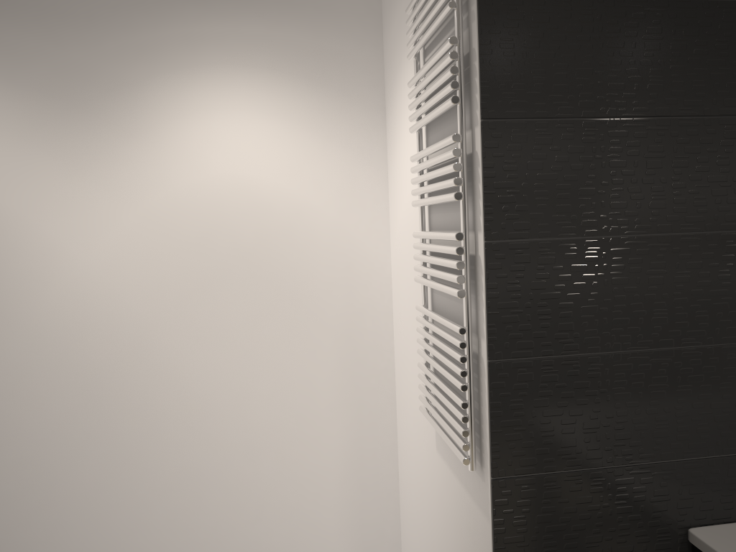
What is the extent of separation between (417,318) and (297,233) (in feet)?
2.64

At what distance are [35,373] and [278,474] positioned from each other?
1033 mm

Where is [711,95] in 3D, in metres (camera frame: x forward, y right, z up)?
(1.54, 0.83, 0.39)

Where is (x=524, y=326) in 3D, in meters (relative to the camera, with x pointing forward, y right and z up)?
(1.50, 0.37, -0.17)

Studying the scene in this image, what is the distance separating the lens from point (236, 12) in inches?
99.4

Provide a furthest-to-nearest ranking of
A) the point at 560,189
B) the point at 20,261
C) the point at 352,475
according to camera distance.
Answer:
the point at 352,475
the point at 20,261
the point at 560,189

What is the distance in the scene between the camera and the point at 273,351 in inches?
102

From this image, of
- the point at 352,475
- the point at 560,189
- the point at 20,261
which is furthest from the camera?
the point at 352,475

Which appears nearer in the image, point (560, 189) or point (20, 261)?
point (560, 189)

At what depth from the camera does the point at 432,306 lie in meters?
1.99

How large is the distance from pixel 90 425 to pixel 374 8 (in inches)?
79.5

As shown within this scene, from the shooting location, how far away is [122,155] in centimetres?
248

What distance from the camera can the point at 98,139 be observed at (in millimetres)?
2468

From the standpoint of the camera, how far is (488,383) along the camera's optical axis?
149cm

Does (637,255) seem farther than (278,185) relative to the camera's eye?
No

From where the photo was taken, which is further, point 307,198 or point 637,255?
point 307,198

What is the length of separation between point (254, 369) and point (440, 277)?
1.20 metres

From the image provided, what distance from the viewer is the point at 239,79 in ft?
8.32

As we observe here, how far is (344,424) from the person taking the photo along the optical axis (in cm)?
266

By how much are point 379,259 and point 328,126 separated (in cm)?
58

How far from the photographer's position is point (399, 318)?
2.54m

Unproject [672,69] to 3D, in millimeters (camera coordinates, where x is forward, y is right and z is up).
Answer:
(1525, 729, 445)

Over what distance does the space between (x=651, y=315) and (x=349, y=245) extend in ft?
4.40
